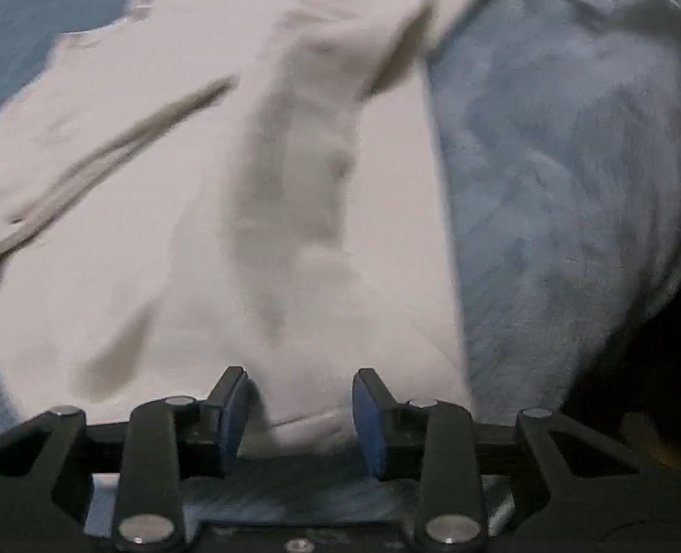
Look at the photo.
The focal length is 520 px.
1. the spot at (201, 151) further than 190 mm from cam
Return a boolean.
True
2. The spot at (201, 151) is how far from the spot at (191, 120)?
42 mm
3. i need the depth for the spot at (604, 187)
229 mm
